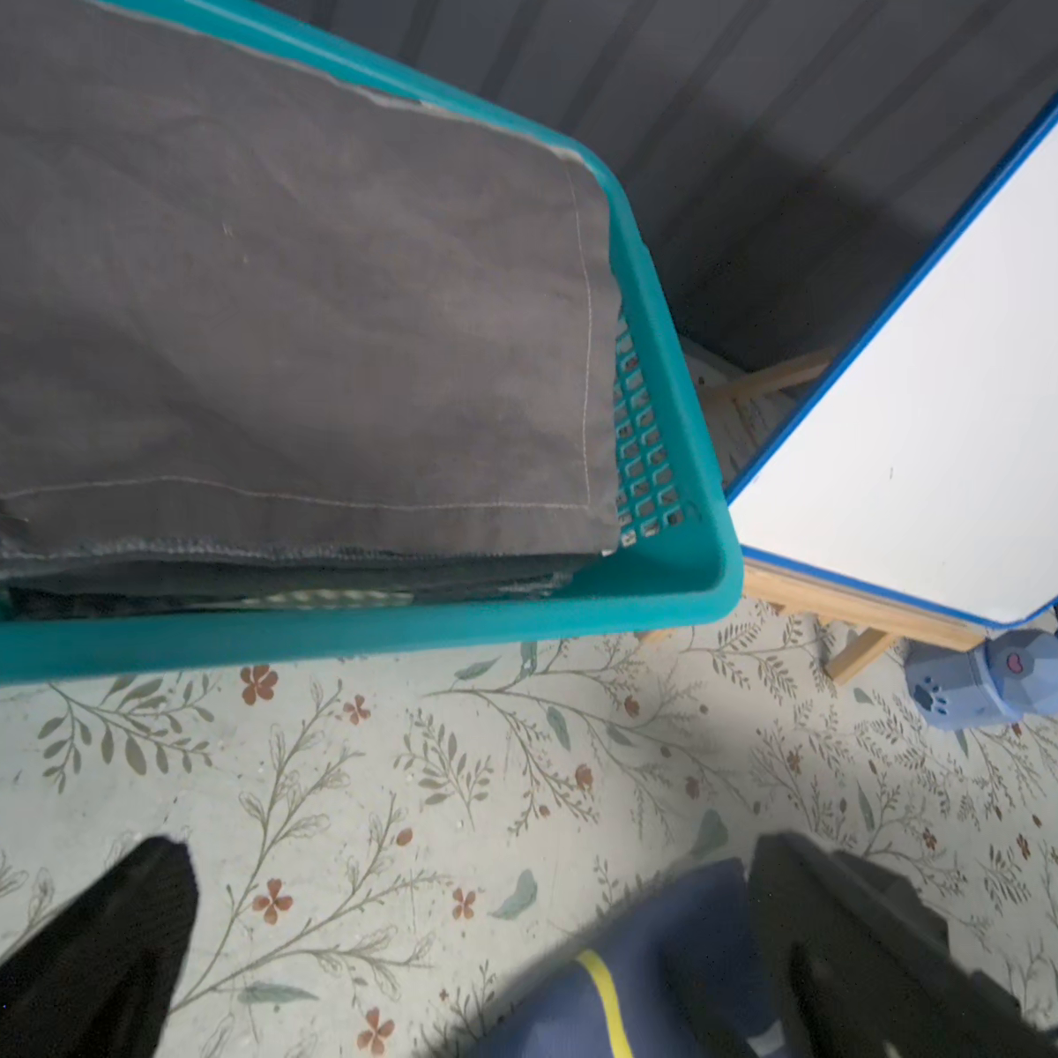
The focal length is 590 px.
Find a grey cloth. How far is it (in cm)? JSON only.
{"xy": [240, 310], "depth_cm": 21.2}
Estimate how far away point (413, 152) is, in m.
0.260
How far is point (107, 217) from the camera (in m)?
0.194
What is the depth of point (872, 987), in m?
0.067
